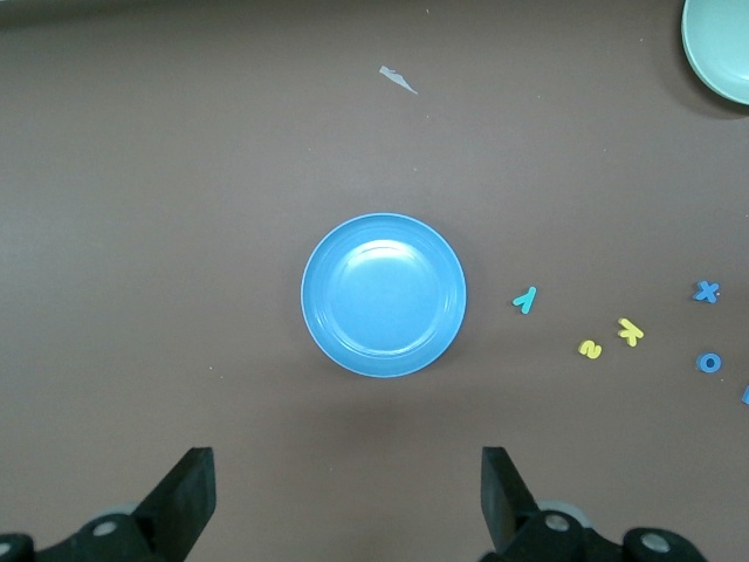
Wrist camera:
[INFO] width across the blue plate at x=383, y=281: 7.8 in
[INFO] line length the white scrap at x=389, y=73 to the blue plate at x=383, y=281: 10.0 in
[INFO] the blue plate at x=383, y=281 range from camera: 22.0 in
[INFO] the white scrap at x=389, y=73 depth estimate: 21.7 in
